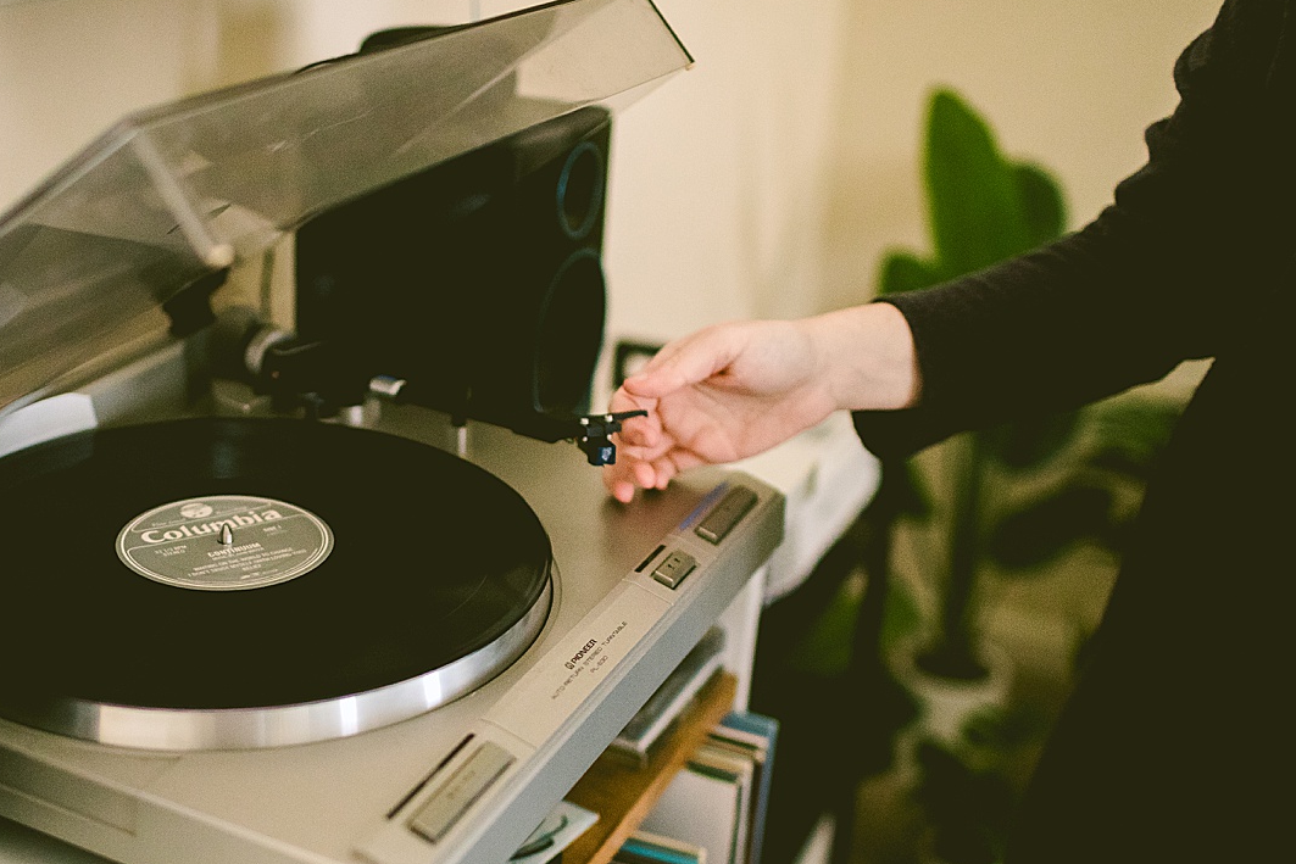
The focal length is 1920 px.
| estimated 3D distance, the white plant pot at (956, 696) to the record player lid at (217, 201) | 143 centimetres |
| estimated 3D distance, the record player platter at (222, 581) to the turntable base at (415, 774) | 15 centimetres |
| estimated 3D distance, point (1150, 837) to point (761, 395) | 31 centimetres |
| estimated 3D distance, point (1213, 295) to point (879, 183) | 135 centimetres |
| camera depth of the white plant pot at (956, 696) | 206 centimetres |
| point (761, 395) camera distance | 107 centimetres |
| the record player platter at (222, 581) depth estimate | 88 centimetres |
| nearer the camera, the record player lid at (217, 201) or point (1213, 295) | the record player lid at (217, 201) |
